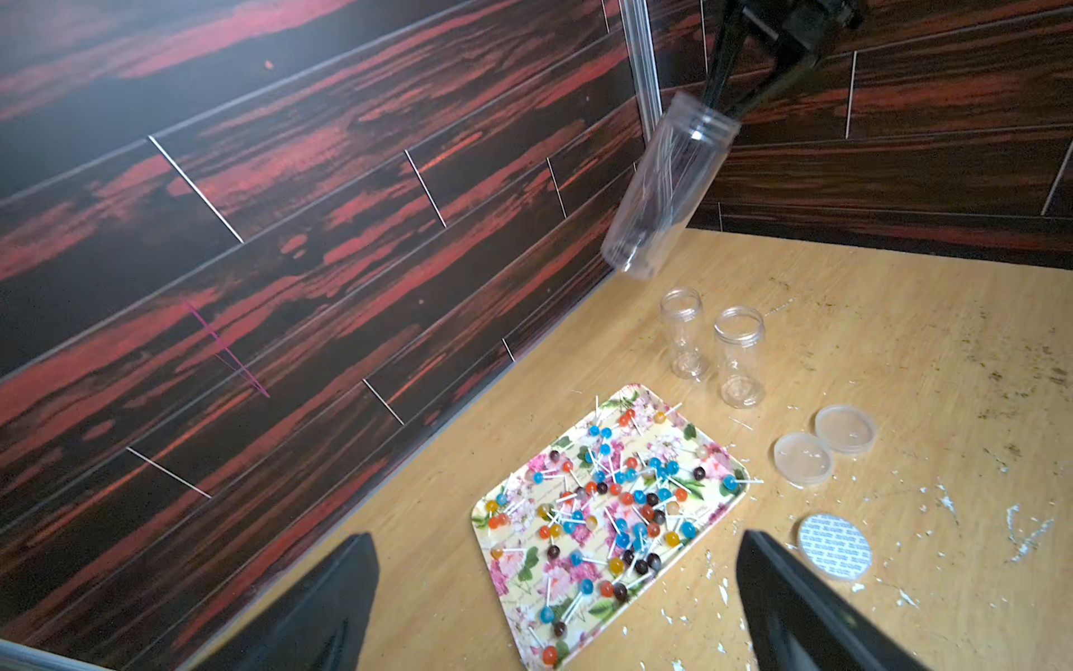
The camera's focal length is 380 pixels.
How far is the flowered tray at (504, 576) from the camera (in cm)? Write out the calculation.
True size ≈ 30.0 cm
Opposite edges: (501, 603), (694, 425)
Size in the image = √((694 - 501)² + (603 - 425)²) = 263 px
Depth = focal length · true size / size in the image = 380 · 30.0 / 263 = 43.3 cm
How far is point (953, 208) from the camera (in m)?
0.538
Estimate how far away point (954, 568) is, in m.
0.311
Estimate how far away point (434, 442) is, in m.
0.632
